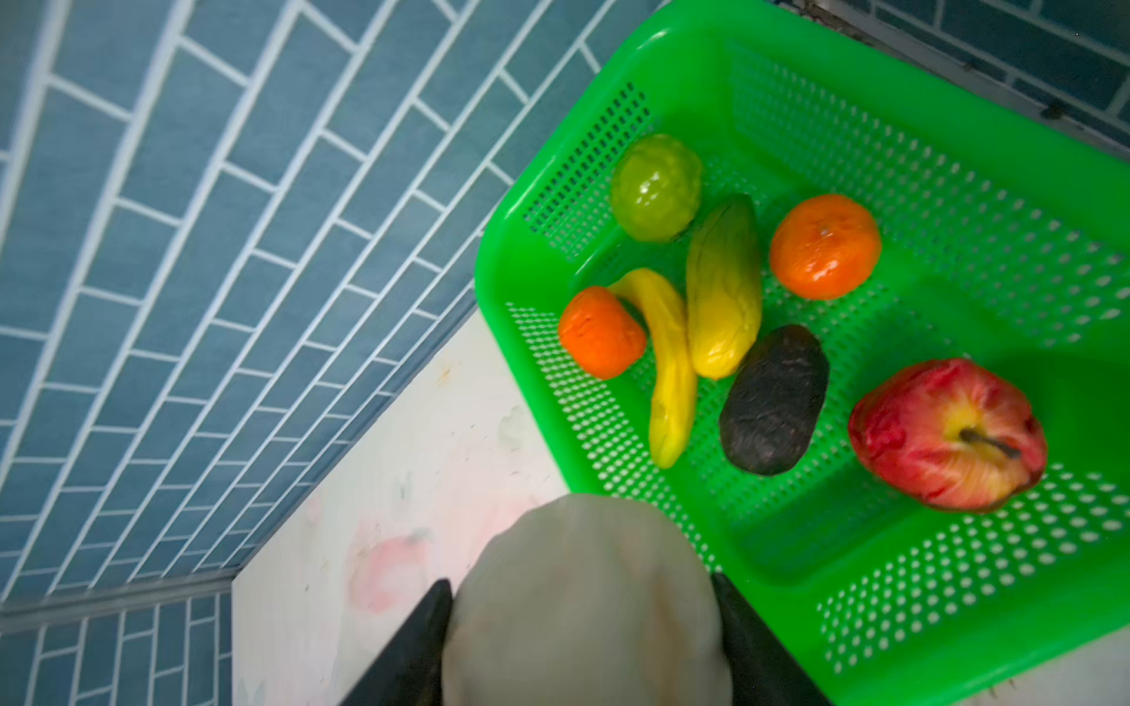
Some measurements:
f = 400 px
Question: Going by the photo, to move the yellow banana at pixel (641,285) to where the green basket at pixel (912,601) is, would you go right or left?
Answer: right

Question: To get the green basket at pixel (912,601) over to the yellow banana, would it have to move closer to the camera or farther from the camera?
Answer: farther

Question: In image coordinates, must the yellow banana move up or down to reach the dark avocado?
Answer: down

Question: In camera-relative terms, what left/right, up/down and forward/back movement carries the dark avocado at pixel (767,422) to the position of the green basket at pixel (912,601)? Report lengths in inches.
Answer: right: 1.7 in; down: 2.7 in; back: 2.0 in

